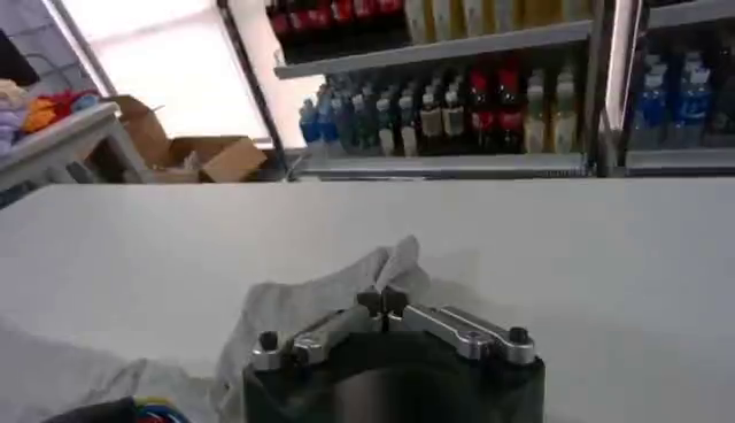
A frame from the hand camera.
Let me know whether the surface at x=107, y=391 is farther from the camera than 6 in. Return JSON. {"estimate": true}
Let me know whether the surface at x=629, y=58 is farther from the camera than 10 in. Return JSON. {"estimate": true}
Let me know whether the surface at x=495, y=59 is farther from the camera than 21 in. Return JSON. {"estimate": true}
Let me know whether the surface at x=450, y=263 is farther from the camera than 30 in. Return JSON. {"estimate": false}
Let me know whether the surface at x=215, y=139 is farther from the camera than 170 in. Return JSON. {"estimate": false}
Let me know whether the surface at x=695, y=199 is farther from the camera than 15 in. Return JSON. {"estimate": false}
